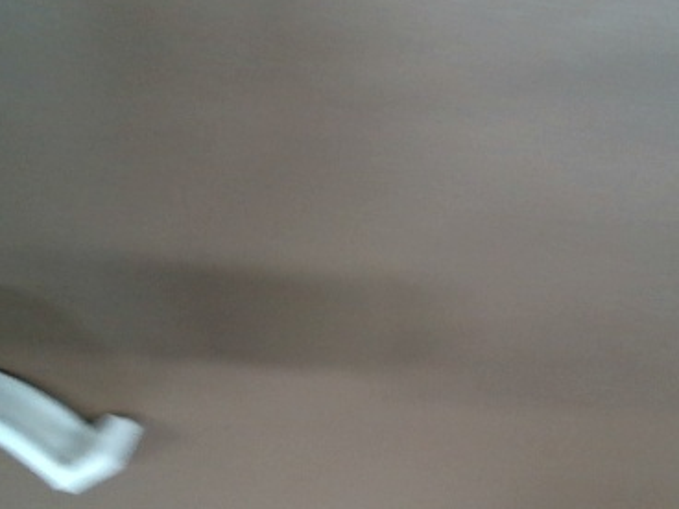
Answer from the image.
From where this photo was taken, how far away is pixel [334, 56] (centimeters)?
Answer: approximately 22.8 cm
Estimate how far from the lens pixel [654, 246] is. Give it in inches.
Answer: approximately 9.9 in
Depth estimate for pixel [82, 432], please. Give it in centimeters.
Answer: approximately 26.9 cm
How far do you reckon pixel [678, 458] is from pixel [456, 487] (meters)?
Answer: approximately 0.090 m
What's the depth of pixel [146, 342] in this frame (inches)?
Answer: approximately 10.3 in
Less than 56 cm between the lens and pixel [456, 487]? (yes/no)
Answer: yes
